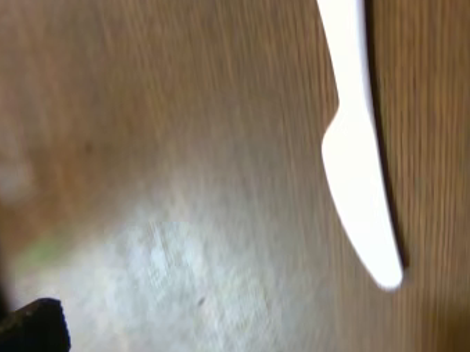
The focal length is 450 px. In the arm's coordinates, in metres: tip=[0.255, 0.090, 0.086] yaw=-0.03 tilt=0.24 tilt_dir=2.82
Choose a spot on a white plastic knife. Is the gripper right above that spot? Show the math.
White plastic knife: at (347, 126)
Spot straight below the gripper: (335, 157)
Offset right in the image ~ 0.004 m
Offset up in the image ~ 0.013 m
Image right, in the arm's axes = (cos(yaw), sin(yaw)) = (cos(-0.03), sin(-0.03)) = (1.000, -0.030)
Image up, in the arm's axes = (-sin(yaw), cos(yaw)) = (0.030, 1.000)
Move = offset right * image right + offset up * image up = 0.004 * (1.000, -0.030) + 0.013 * (0.030, 1.000) = (0.004, 0.013) m
New position = tip + move = (0.255, 0.090) + (0.004, 0.013) = (0.259, 0.103) m
Distance to move = sqrt(0.004**2 + 0.013**2) = 0.014 m
Lined up (within 0.02 m)? 0.014 < 0.02, so yes
